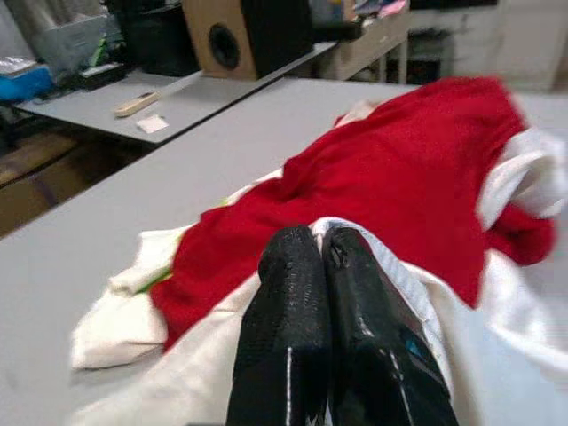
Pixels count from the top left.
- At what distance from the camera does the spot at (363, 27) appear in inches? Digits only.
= 41.7
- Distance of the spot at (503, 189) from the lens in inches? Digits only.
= 12.4
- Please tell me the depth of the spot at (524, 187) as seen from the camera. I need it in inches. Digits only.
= 12.5
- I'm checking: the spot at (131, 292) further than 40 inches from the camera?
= No.
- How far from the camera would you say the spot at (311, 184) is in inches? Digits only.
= 11.3
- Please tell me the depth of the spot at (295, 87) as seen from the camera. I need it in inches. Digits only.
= 32.8
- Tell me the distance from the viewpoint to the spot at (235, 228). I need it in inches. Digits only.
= 11.8
